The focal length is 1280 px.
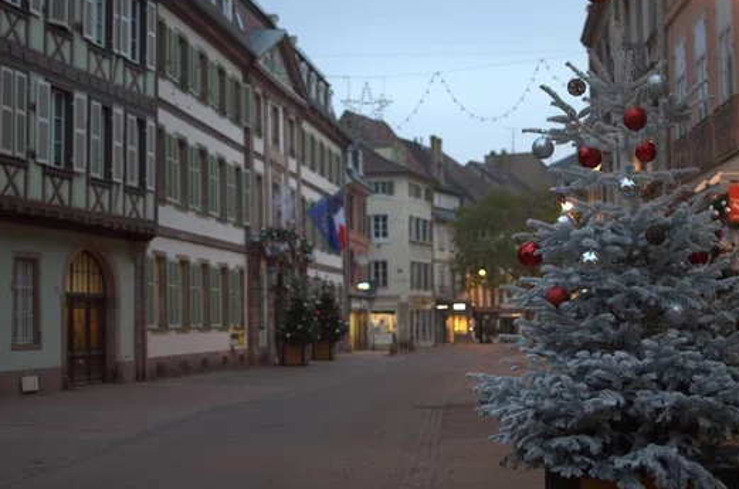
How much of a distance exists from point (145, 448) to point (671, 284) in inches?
398

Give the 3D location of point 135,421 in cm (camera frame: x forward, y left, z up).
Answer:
(1955, 357, -270)

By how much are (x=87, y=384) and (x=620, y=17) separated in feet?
53.2

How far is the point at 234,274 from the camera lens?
4137 centimetres

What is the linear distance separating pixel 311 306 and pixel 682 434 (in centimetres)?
3534

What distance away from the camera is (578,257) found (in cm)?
698

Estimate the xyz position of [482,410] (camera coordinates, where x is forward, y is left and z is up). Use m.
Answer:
(7.03, -0.62, -0.91)

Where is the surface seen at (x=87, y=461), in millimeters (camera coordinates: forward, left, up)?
(14369, 3165, -2433)

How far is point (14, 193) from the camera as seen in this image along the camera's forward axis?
937 inches

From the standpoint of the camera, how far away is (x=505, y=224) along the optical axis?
242ft

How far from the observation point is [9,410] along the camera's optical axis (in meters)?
21.2

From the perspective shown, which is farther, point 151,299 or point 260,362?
point 260,362

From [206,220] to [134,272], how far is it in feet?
23.8

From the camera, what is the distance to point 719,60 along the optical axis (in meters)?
19.5

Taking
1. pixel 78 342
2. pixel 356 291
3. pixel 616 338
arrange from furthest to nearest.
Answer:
pixel 356 291 > pixel 78 342 > pixel 616 338

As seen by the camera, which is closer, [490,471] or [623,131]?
[623,131]

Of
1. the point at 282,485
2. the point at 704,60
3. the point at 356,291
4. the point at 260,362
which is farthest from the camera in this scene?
the point at 356,291

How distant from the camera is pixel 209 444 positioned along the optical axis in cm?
1614

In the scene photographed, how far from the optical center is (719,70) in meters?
19.5

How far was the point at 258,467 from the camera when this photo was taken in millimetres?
13441

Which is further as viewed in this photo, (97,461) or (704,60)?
(704,60)

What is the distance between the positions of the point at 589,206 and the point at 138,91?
2428cm

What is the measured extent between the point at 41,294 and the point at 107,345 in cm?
381
